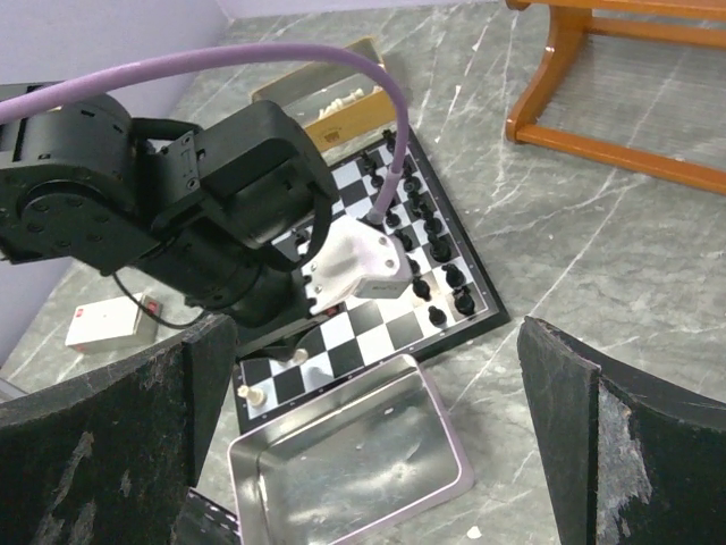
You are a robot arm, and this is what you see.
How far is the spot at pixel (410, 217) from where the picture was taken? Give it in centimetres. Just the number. 52.8
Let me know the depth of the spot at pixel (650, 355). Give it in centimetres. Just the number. 38.7
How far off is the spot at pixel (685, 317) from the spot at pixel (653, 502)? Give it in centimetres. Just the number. 39.1
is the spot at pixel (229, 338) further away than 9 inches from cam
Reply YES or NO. NO
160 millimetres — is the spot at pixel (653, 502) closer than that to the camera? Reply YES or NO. YES
